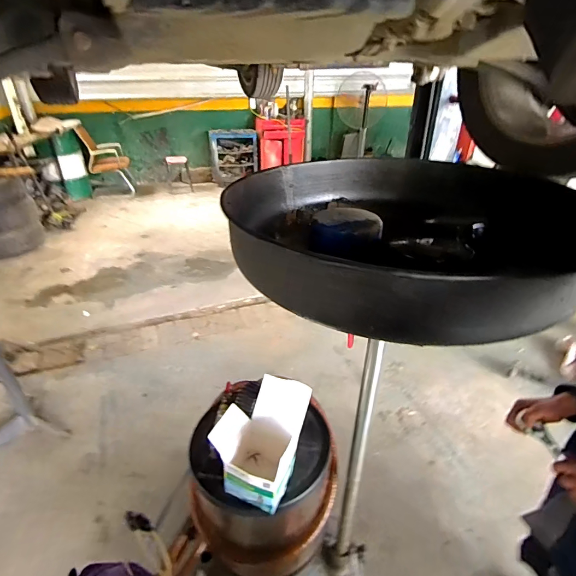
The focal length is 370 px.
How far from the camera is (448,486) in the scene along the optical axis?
1649mm

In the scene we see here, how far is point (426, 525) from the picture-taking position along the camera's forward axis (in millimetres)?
1593

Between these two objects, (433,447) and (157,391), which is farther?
(157,391)

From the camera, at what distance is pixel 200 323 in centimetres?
278.3

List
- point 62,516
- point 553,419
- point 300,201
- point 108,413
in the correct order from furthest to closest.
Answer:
point 108,413 > point 62,516 > point 553,419 > point 300,201

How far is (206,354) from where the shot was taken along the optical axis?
2480 millimetres

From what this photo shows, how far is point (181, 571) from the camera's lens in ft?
2.616

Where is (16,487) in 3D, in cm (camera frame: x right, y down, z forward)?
(-128.7, 94.3, 173.7)

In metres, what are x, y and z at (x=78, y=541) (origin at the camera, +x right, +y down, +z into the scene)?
(-0.895, 1.081, 1.566)

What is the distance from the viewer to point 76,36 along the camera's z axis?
51.3 cm

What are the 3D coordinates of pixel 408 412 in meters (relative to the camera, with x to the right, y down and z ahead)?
(0.680, 0.701, 2.069)

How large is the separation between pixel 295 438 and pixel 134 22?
567mm

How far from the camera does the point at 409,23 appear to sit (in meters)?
0.469

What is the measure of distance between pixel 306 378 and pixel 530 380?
1.372 meters

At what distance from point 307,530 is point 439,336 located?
0.536 metres

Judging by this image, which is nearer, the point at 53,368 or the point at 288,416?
the point at 288,416

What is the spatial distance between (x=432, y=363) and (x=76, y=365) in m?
2.398

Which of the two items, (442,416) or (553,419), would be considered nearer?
(553,419)

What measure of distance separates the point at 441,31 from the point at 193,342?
95.66 inches

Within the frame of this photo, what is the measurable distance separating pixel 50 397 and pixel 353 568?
6.737 ft

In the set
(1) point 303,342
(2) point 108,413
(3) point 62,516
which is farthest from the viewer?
(1) point 303,342

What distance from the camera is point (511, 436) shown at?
196.0 cm

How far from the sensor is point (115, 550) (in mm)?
1477
